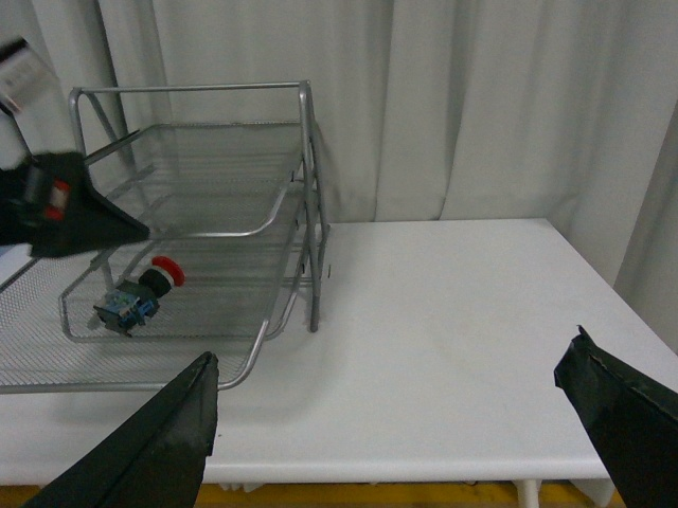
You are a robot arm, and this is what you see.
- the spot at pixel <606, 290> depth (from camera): 58.3 cm.
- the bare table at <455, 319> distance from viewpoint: 53.5 cm.
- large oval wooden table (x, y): Can't see any large oval wooden table.
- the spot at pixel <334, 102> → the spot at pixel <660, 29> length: 45.1 cm.
